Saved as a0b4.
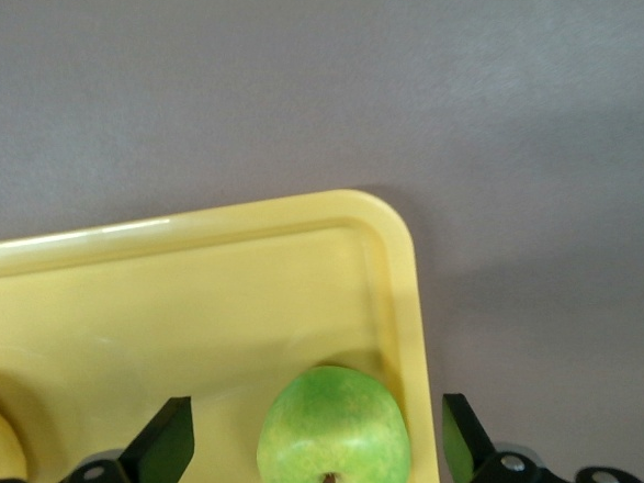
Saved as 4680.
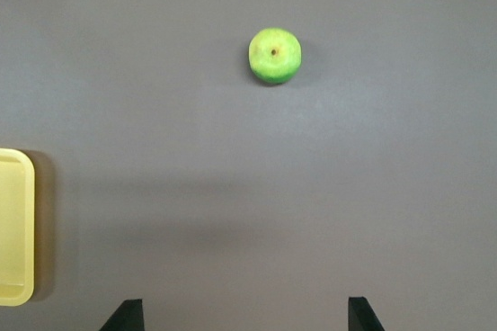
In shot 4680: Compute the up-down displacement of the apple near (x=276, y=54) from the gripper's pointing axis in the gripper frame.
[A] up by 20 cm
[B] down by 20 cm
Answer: [A]
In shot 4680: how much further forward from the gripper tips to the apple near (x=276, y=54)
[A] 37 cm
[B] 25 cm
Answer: [A]
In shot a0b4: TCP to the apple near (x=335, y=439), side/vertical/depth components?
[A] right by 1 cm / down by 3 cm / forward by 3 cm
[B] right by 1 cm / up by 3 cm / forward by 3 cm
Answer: [A]
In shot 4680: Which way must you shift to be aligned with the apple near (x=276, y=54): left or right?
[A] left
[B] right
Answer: [B]
